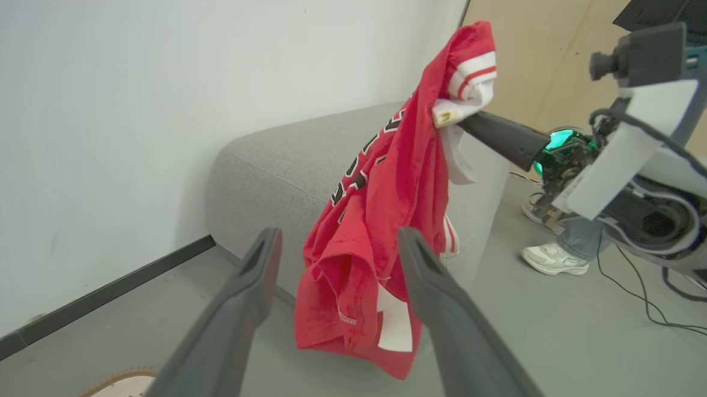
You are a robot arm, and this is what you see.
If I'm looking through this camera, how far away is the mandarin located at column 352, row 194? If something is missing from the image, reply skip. skip
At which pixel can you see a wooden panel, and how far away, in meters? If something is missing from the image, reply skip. column 526, row 53, 1.522 m
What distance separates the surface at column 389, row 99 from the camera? 1.281 m
